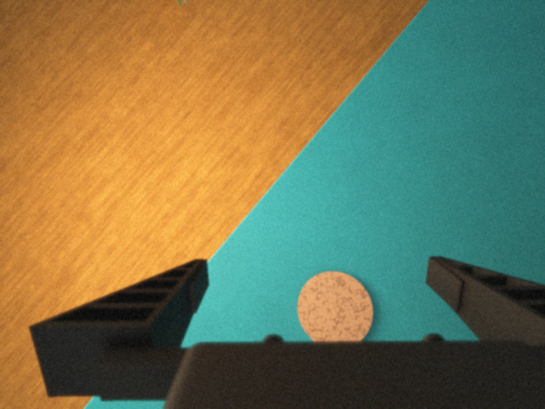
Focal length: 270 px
the surface at column 8, row 331 camera distance - 1220 millimetres
distance camera to the coaster seen at column 335, row 308 - 312 millimetres
the surface at column 251, row 325 to the coaster seen at column 335, row 308 straight line - 104 millimetres
